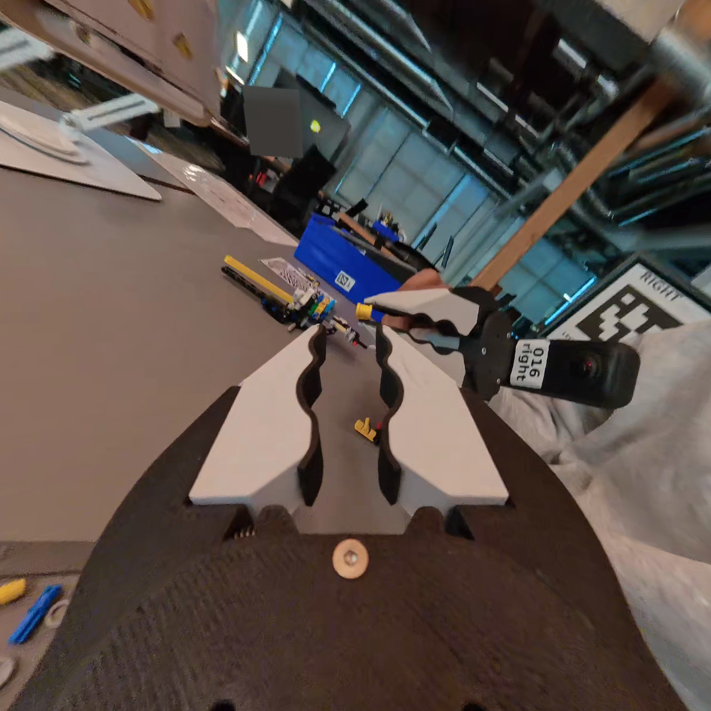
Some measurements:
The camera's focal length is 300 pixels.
Answer this for the image: the half-built lego model at (304, 306) closer to the camera than the blue bin at (342, 265)? Write 1 for yes and 0 for no. -> 1
Say whether the long yellow beam at (257, 279) is located less than 200 mm from the camera that shot this. Write 1 for yes and 0 for no. -> 0
how far the half-built lego model at (304, 306) from the blue bin at (342, 265)
Reply in plain English. -> That's roughly 311 mm.
Could you figure out which of the surface at (466, 451) and the grey table at (96, 327) is farther away? Reply in plain English. -> Looks like the grey table at (96, 327).
Quick one: how much further out is the surface at (166, 400) than the surface at (455, 464)? Reply in plain English. -> It's 133 mm farther away.
Please tell me the depth of the surface at (225, 406) as seen from the camera. Reply in plain English. -> 86 mm.
What distance separates the surface at (139, 211) from the camera? Reply in plain English. -> Somewhere near 386 mm.
